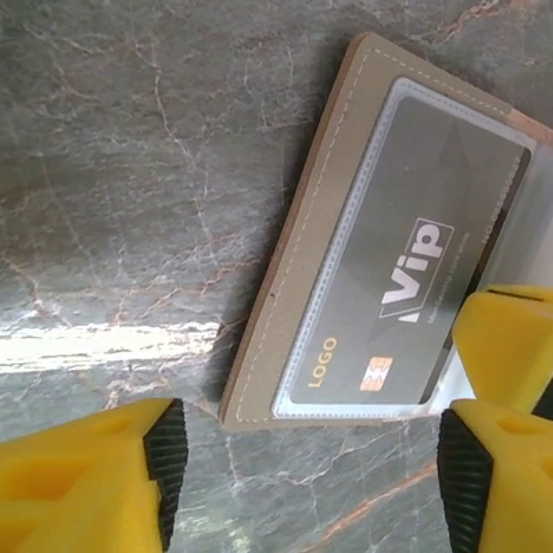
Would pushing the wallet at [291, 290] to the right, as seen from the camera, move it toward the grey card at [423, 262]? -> Yes
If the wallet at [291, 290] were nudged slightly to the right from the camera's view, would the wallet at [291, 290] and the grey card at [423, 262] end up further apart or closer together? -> Closer together
